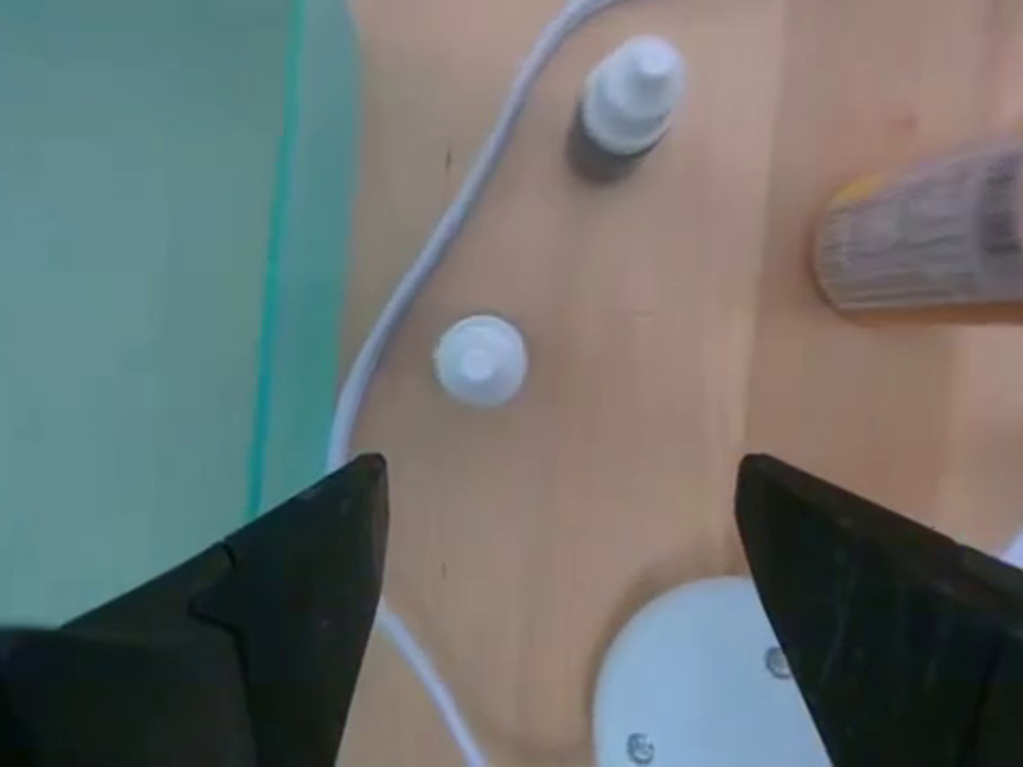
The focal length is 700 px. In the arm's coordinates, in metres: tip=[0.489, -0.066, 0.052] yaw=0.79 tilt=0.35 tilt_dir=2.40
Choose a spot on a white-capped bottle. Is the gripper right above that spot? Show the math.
White-capped bottle: at (480, 356)
Where the gripper would land: (536, 459)
Error right in the picture ≈ -0.013 m
Error up in the picture ≈ 0.023 m
Picture right, in the arm's axes = (cos(yaw), sin(yaw)) = (cos(0.79), sin(0.79)) = (0.704, 0.710)
Picture up, in the arm's axes = (-sin(yaw), cos(yaw)) = (-0.710, 0.704)
Move = error right × picture right + error up × picture up = -0.013 × (0.704, 0.710) + 0.023 × (-0.710, 0.704) = (-0.025, 0.007) m
Target = tip + move = (0.489, -0.066) + (-0.025, 0.007) = (0.464, -0.059) m
Length of the move = √((-0.025)² + 0.007²) = 0.026 m
Lined up (within 0.02 m)? 0.026 ≥ 0.02, so no
